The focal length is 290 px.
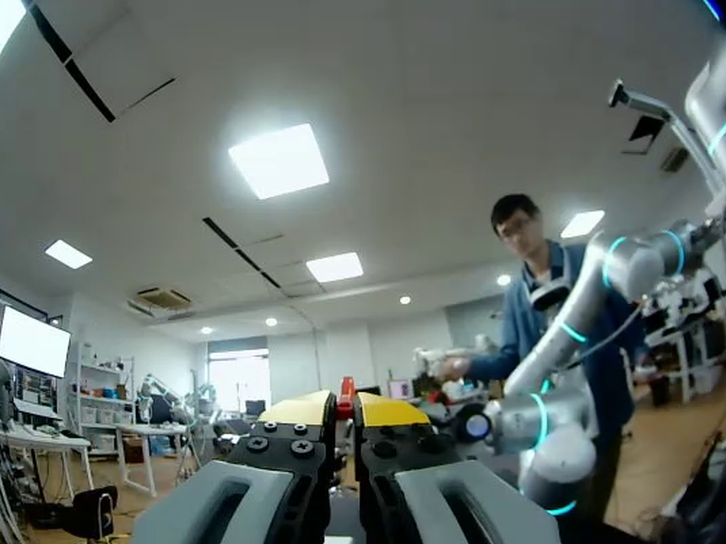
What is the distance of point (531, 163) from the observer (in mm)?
2233

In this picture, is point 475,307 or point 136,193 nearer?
point 136,193

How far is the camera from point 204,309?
407.7 centimetres

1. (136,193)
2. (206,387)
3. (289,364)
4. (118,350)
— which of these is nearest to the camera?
(136,193)

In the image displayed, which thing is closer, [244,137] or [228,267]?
[244,137]

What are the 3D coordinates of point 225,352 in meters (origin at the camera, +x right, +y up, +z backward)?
(-2.849, -1.690, -5.372)

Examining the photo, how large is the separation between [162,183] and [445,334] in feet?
16.205

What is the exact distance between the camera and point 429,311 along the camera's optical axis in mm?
5313

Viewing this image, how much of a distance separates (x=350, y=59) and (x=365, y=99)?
1.029 ft

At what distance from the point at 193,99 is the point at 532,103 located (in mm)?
2301

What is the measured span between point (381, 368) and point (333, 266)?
248.4 cm

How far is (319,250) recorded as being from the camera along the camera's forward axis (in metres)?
3.106

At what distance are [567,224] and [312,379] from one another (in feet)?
16.389

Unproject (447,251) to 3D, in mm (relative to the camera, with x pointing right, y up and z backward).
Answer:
(1103, 264, -3655)

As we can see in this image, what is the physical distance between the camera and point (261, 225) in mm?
2528

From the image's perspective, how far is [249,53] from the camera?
3.581ft

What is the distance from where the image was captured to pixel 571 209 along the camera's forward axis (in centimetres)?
307.3

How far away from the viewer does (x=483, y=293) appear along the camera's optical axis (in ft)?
16.948

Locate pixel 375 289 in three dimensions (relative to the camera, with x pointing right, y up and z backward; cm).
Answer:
(17.6, -25.3, -412.1)

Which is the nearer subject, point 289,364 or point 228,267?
point 228,267

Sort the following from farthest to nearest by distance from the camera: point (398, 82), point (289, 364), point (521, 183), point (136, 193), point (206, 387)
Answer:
1. point (289, 364)
2. point (206, 387)
3. point (521, 183)
4. point (136, 193)
5. point (398, 82)

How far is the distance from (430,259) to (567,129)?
2428mm

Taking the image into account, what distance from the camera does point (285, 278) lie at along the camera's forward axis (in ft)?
11.847
